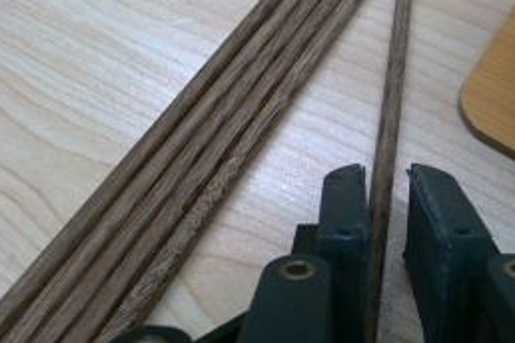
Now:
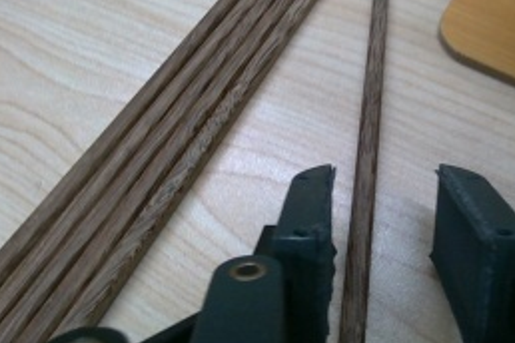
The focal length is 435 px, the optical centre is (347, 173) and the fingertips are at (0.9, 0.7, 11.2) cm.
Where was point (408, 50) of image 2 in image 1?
[424, 121]
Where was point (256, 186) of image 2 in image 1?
[243, 273]
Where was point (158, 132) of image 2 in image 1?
[144, 209]
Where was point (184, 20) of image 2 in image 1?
[180, 70]
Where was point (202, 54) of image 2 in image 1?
[197, 116]
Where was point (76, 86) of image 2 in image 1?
[59, 142]
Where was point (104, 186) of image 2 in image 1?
[84, 269]
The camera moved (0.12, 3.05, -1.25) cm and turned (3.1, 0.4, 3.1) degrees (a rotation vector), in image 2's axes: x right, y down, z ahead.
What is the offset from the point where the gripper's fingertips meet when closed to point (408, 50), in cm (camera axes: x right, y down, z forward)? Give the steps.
Match in image 1: (424, 121)
Lens distortion: small
Corrected for the turn = (424, 121) rotated by (-3.1, -0.4, -3.1) degrees = (418, 141)
Parallax in y = 141 - 50 = 91 px
Pixels from centre = 141 - 173 = -32 px
Depth = (focal length * move down - pixels from centre * move ahead) / parallax = (435 * 3.05 - (-32) * (-1.25)) / 91 = (1326.75 - 40) / 91 = 1286.75 / 91 = 14.1 cm
Right of the camera = (x - centre x) * depth / focal length = (408 - 347) * 14.1 / 435 = 2.0 cm
Down from the camera = (y - centre y) * depth / focal length = (50 - 173) * 14.1 / 435 = -4.0 cm
From the fingertips = (right, down, depth) - fingertips = (2.0, -4.0, 14.1) - (0.9, 0.7, 11.2) = (1.1, -4.7, 2.9) cm
Between the fingers? no
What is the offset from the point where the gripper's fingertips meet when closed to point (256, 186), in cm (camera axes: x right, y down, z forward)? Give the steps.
Match in image 1: (243, 273)
Lens distortion: small
Corrected for the turn = (243, 273) rotated by (-3.1, -0.4, -3.1) degrees = (245, 304)
Parallax in y = 304 - 186 = 118 px
Pixels from centre = 304 - 173 = 131 px
Depth = (focal length * move down - pixels from centre * move ahead) / parallax = (435 * 3.05 - 131 * (-1.25)) / 118 = (1326.75 - (-163.75)) / 118 = 1490.5 / 118 = 12.6 cm
Right of the camera = (x - centre x) * depth / focal length = (256 - 347) * 12.6 / 435 = -2.6 cm
Down from the camera = (y - centre y) * depth / focal length = (186 - 173) * 12.6 / 435 = 0.4 cm
From the fingertips = (right, down, depth) - fingertips = (-2.6, 0.4, 12.6) - (0.9, 0.7, 11.2) = (-3.5, -0.3, 1.4) cm
Between the fingers? maybe
